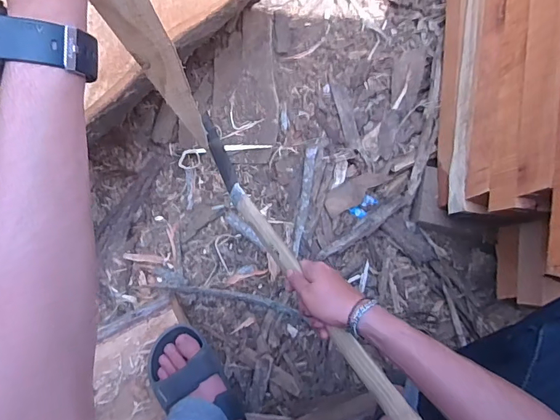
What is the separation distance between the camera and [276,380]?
877 mm

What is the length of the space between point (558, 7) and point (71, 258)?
72.6 cm

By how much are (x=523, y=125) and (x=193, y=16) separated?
554 mm

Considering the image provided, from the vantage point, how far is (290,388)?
0.875 metres

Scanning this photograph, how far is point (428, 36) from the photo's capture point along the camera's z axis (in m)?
1.010

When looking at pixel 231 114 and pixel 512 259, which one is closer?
pixel 512 259

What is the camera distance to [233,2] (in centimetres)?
75.3

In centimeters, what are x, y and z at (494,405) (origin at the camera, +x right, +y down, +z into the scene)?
(20.4, 18.8, 40.9)

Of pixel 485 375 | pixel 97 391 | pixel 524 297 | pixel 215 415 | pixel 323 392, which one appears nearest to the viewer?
pixel 485 375

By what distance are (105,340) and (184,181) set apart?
0.392 m

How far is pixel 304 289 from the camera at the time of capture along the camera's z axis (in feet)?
1.725

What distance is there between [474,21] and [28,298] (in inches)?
36.60

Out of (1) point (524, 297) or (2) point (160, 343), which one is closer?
(2) point (160, 343)

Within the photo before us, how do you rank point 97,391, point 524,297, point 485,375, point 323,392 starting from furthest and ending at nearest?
point 323,392 > point 524,297 > point 97,391 > point 485,375

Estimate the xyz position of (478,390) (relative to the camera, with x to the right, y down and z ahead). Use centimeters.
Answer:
(19.3, 17.7, 41.9)

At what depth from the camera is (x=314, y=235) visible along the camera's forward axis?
93.1cm

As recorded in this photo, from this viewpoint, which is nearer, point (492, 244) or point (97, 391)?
point (97, 391)

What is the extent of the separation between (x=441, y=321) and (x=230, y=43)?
2.542 ft

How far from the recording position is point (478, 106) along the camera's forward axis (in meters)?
0.786

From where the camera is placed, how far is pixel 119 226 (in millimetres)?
859

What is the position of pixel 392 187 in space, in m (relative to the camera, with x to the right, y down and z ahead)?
(0.245, -0.048, 0.944)

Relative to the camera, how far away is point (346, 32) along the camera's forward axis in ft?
3.278

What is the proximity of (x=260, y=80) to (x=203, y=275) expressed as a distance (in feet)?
1.489
